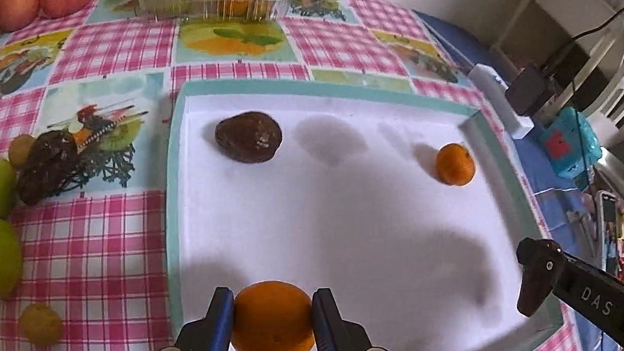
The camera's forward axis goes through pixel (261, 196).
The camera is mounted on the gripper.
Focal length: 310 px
Roughly where is the dark avocado relative to the camera, in centimetres? Use x forward, y right, z up for the axes and give x, y, z.

(18.0, -1.2, 4.6)

